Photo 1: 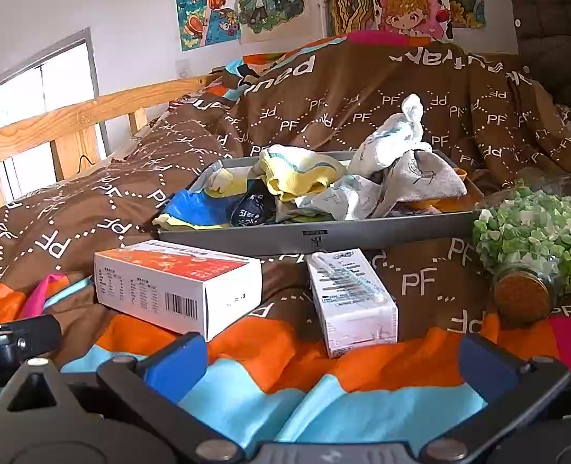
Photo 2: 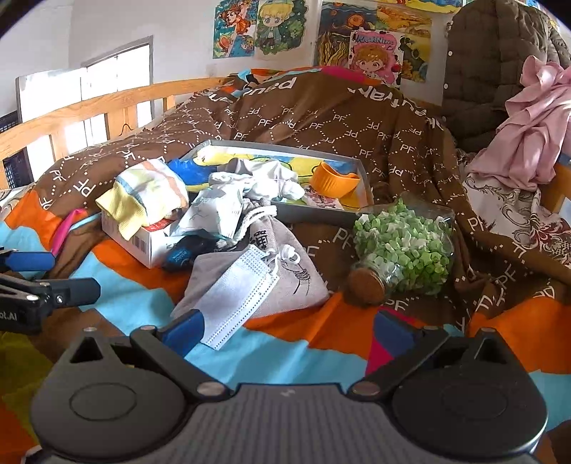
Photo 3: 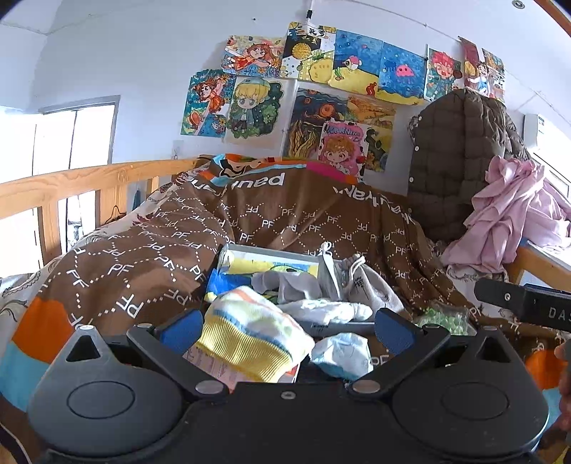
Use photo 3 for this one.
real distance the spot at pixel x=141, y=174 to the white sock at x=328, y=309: 25.5 inches
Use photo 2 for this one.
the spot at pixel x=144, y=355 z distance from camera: 2.7 inches
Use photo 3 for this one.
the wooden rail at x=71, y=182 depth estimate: 15.3 inches
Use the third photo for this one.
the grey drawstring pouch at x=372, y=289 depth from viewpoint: 17.6 inches
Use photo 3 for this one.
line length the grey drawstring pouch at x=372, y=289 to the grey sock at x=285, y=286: 6.1 inches
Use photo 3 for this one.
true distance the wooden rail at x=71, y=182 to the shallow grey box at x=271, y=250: 18.6 inches
